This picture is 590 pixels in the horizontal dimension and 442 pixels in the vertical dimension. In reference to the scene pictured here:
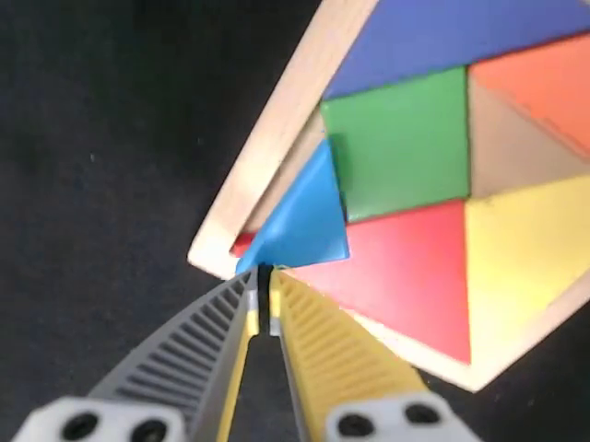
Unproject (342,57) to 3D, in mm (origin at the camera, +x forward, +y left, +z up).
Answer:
(102, -14, 39)

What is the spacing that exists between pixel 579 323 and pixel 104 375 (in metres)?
0.179

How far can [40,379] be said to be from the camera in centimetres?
16.4

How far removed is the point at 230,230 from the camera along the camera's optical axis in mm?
124

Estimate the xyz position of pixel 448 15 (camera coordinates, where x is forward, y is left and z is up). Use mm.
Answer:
(98, -38, 47)

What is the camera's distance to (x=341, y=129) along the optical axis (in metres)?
0.109

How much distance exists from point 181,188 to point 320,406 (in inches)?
2.86

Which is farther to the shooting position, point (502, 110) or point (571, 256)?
point (571, 256)

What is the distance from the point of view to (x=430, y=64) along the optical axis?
10.2 cm

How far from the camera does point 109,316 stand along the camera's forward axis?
147mm

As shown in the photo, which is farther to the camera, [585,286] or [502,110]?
[585,286]

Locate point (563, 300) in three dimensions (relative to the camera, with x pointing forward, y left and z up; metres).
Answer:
(0.139, -0.092, -0.028)

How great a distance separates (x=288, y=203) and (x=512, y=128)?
0.062 metres

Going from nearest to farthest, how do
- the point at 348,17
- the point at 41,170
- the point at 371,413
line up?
the point at 371,413, the point at 348,17, the point at 41,170

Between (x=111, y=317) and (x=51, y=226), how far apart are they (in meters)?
0.039

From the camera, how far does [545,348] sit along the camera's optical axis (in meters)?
0.158

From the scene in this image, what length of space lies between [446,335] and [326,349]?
70 millimetres

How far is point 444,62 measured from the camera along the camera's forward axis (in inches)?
4.01

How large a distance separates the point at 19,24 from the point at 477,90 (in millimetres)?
113

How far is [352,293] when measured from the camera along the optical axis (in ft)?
0.440

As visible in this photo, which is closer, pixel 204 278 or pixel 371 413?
pixel 371 413

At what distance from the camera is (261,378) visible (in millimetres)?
164

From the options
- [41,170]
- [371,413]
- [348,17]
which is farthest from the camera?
[41,170]
